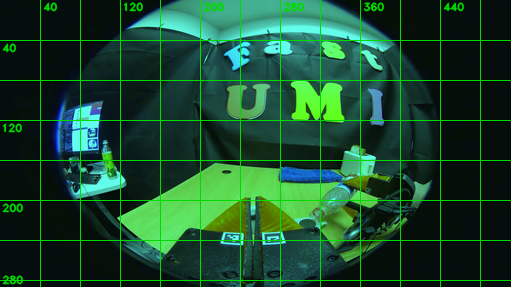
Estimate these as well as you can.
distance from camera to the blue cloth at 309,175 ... 57 cm
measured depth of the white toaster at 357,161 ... 47 cm
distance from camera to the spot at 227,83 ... 82 cm
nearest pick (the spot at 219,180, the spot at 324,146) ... the spot at 219,180
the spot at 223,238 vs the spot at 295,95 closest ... the spot at 223,238
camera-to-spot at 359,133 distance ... 58 cm
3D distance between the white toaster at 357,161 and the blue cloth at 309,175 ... 27 cm
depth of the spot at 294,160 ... 72 cm
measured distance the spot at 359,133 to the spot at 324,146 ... 27 cm
